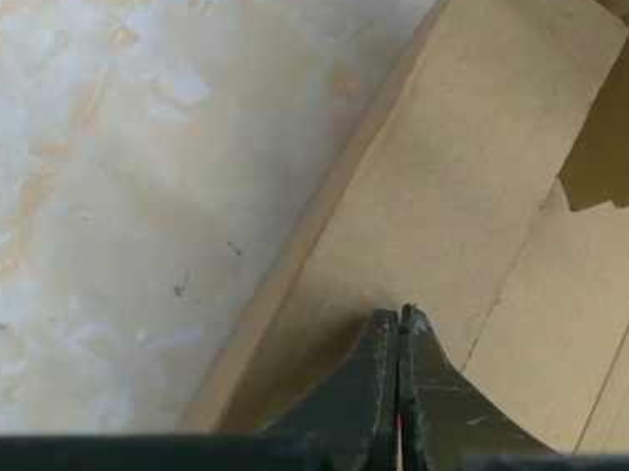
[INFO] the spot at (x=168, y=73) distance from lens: 235 millimetres
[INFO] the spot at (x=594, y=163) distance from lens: 208 millimetres
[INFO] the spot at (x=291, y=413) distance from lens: 89 millimetres
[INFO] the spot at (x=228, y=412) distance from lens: 137 millimetres
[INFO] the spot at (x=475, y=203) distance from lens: 155 millimetres
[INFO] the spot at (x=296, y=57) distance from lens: 244 millimetres
